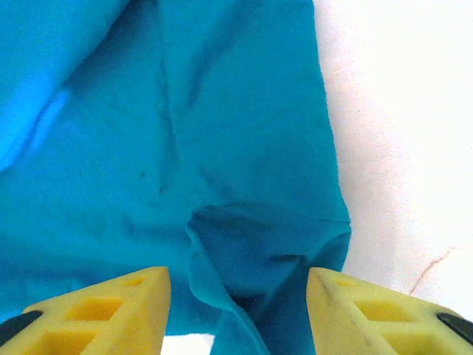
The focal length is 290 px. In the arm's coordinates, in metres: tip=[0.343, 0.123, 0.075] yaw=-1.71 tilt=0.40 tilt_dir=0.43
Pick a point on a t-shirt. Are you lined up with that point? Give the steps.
T-shirt: at (251, 245)
Going straight down, the gripper lands at: (262, 230)
Error right in the picture ≈ -0.005 m
Error up in the picture ≈ -0.008 m
Picture right, in the arm's axes = (cos(yaw), sin(yaw)) = (cos(-1.71), sin(-1.71)) = (-0.139, -0.990)
Picture up, in the arm's axes = (-sin(yaw), cos(yaw)) = (0.990, -0.139)
Move = error right · picture right + error up · picture up = -0.005 · (-0.139, -0.990) + (-0.008) · (0.990, -0.139) = (-0.007, 0.006) m
Target = tip + move = (0.343, 0.123) + (-0.007, 0.006) = (0.336, 0.129) m
Distance to move = √((-0.007)² + 0.006²) = 0.009 m
Lined up (within 0.02 m)? 0.009 < 0.02, so yes
